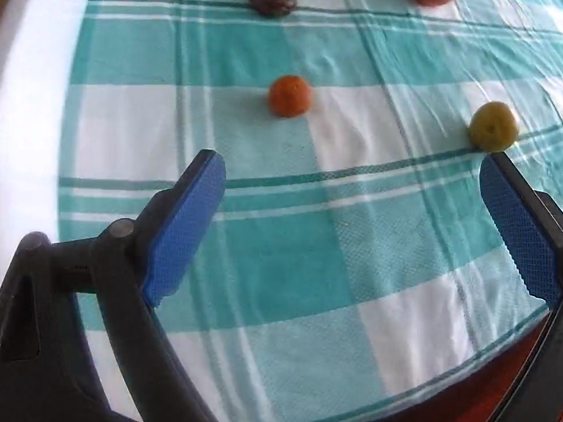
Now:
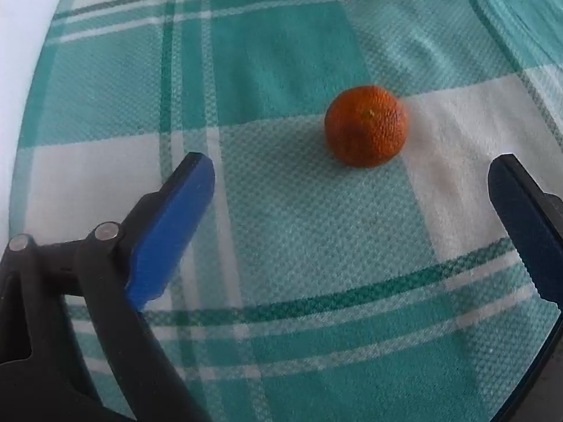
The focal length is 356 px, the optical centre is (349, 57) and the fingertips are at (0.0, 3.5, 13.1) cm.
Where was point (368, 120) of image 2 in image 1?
[292, 92]
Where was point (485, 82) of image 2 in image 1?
[360, 87]
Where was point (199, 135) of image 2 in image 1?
[199, 89]
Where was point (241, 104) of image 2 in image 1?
[223, 76]
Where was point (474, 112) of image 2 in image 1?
[349, 101]
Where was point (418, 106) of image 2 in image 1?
[319, 92]
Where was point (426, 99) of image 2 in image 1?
[324, 89]
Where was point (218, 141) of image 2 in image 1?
[210, 94]
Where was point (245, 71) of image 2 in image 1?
[226, 58]
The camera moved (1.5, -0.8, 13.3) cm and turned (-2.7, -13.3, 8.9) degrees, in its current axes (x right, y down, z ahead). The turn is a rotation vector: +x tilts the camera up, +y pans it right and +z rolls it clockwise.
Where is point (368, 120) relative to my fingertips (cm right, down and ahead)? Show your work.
In image 1: (292, 92)
Lens distortion: small
Corrected for the turn = (292, 92) rotated by (2.7, 13.3, -8.9) degrees = (380, 77)
Shift in y = 77 - 120 = -43 px
Pixels from centre = 77 - 57 = 20 px
Depth = (focal length * move down - pixels from centre * move ahead) / shift = (356 * (-0.8) - 20 * 13.3) / (-43) = (-284.8 - 266) / (-43) = -550.8 / (-43) = 12.8 cm
Right of the camera = (x - centre x) * depth / focal length = (368 - 349) * 12.8 / 356 = 0.7 cm
Down from the camera = (y - centre y) * depth / focal length = (120 - 57) * 12.8 / 356 = 2.3 cm
Offset = (right, down, depth) - fingertips = (0.7, 2.3, 12.8) - (0.0, 3.5, 13.1) = (0.7, -1.2, -0.3) cm
Between the fingers? maybe
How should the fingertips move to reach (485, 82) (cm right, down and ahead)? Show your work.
In image 1: (360, 87)
Lens distortion: too large to triangulate
Depth by eye ≈ 17.2 cm
Right of the camera ≈ 6.9 cm
Down from the camera ≈ 1.3 cm
Offset = (right, down, depth) - fingertips = (6.9, 1.3, 17.2) - (0.0, 3.5, 13.1) = (6.9, -2.2, 4.1) cm
Between the fingers? no
